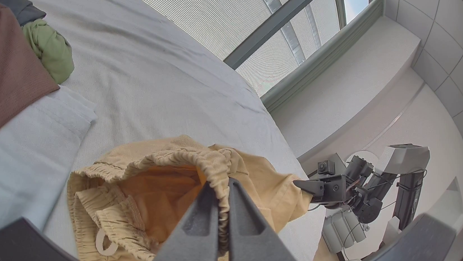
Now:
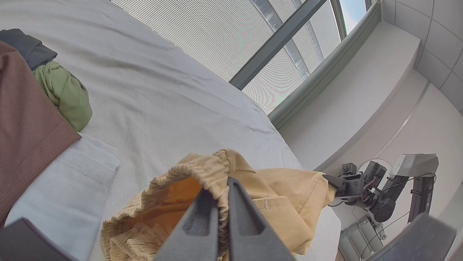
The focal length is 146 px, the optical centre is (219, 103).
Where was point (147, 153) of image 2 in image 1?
[127, 112]
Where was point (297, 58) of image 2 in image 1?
[294, 43]
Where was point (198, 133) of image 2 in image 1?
[184, 101]
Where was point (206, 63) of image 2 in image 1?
[200, 40]
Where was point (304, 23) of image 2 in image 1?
[304, 7]
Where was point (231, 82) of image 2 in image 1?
[225, 61]
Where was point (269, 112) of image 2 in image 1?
[261, 94]
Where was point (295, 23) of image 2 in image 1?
[294, 6]
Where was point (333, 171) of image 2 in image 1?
[321, 158]
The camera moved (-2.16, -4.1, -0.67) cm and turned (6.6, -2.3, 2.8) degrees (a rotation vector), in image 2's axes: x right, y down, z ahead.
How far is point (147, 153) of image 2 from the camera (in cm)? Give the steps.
Match in image 1: (127, 112)
Lens distortion: too large to triangulate
Depth ≈ 24.4 cm
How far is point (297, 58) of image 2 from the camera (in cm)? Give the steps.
Match in image 1: (294, 43)
Lens distortion: too large to triangulate
Depth ≈ 155.5 cm
